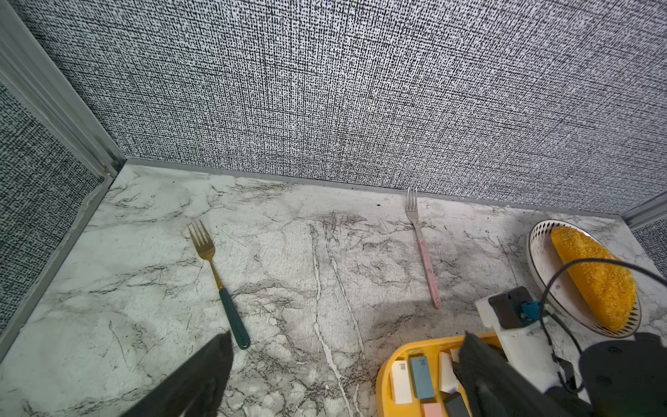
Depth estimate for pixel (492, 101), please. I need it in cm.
Maybe 36.9 cm.
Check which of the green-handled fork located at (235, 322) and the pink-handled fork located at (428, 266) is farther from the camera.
That's the pink-handled fork.
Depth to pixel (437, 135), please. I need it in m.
Pixel (437, 135) sits about 0.414 m away.
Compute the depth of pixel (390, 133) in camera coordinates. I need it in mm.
Somewhere near 409 mm.
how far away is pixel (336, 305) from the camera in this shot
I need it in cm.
Somewhere near 34.6 cm.
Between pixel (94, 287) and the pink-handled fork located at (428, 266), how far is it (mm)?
It comes to 481 mm.
